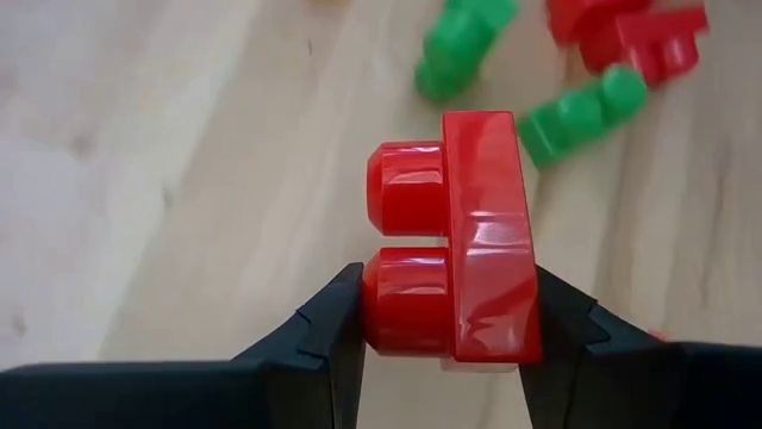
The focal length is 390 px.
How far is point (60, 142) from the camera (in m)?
0.193
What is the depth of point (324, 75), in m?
0.222
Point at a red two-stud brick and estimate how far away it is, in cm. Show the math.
Position in the image: (458, 240)
Endpoints: (445, 115), (453, 359)
Size in pixels = √((453 − 445)² + (359 − 115)²) = 244 px
True size ≈ 5.6 cm
Depth = focal length × true size ÷ size in pixels = 390 × 5.6 ÷ 244 = 9.0 cm
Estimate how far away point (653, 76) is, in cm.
23.2
